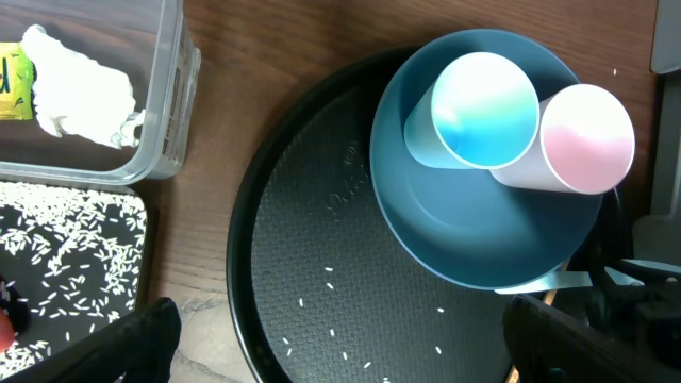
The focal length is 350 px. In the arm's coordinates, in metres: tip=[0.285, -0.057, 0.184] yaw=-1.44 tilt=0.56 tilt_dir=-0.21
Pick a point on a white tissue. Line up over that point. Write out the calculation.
White tissue: pixel (83, 101)
Going straight down, the gripper lands at: (294, 248)
Gap right in the image: about -0.148 m
Gap up in the image: about 0.104 m
Image right, in the arm's axes = (cos(yaw), sin(yaw)) = (cos(-1.44), sin(-1.44)) = (0.130, -0.991)
Image up, in the arm's axes = (-sin(yaw), cos(yaw)) = (0.991, 0.130)
Move = gap right * image right + gap up * image up = -0.148 * (0.130, -0.991) + 0.104 * (0.991, 0.130) = (0.084, 0.160) m
Goal = tip + move = (0.285, -0.057) + (0.084, 0.160) = (0.369, 0.103) m
Length of the move = sqrt(0.084^2 + 0.160^2) = 0.181 m
Lined up before the move (within 0.02 m)? 0.181 >= 0.02, so no
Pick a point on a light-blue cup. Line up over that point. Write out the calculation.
Light-blue cup: pixel (471, 126)
Going straight down, the gripper lands at: (294, 248)
Gap right in the image: about 0.134 m
Gap up in the image: about 0.098 m
Image right, in the arm's axes = (cos(yaw), sin(yaw)) = (cos(-1.44), sin(-1.44)) = (0.130, -0.991)
Image up, in the arm's axes = (-sin(yaw), cos(yaw)) = (0.991, 0.130)
Move = gap right * image right + gap up * image up = 0.134 * (0.130, -0.991) + 0.098 * (0.991, 0.130) = (0.115, -0.120) m
Goal = tip + move = (0.285, -0.057) + (0.115, -0.120) = (0.400, -0.177) m
Length of the move = sqrt(0.115^2 + (-0.120)^2) = 0.166 m
Lined up before the move (within 0.02 m)? 0.166 >= 0.02, so no
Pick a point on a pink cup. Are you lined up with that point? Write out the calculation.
Pink cup: pixel (578, 159)
Going straight down, the gripper lands at: (294, 248)
Gap right in the image: about 0.185 m
Gap up in the image: about 0.066 m
Image right, in the arm's axes = (cos(yaw), sin(yaw)) = (cos(-1.44), sin(-1.44)) = (0.130, -0.991)
Image up, in the arm's axes = (-sin(yaw), cos(yaw)) = (0.991, 0.130)
Move = gap right * image right + gap up * image up = 0.185 * (0.130, -0.991) + 0.066 * (0.991, 0.130) = (0.089, -0.175) m
Goal = tip + move = (0.285, -0.057) + (0.089, -0.175) = (0.374, -0.232) m
Length of the move = sqrt(0.089^2 + (-0.175)^2) = 0.196 m
Lined up (within 0.02 m)? 0.196 >= 0.02, so no
